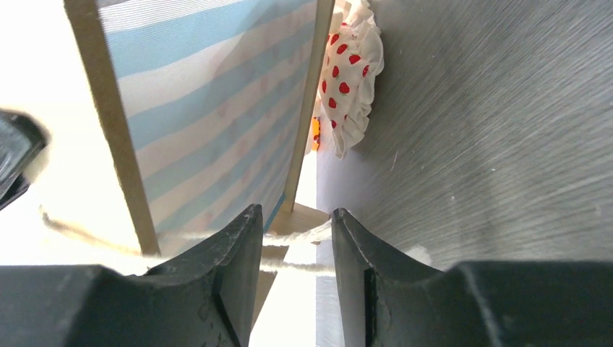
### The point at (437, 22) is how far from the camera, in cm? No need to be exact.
28 cm

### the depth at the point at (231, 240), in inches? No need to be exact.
4 in

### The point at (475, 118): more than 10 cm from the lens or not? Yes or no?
yes

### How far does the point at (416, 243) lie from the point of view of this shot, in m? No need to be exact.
0.29 m

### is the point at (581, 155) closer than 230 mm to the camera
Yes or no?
yes

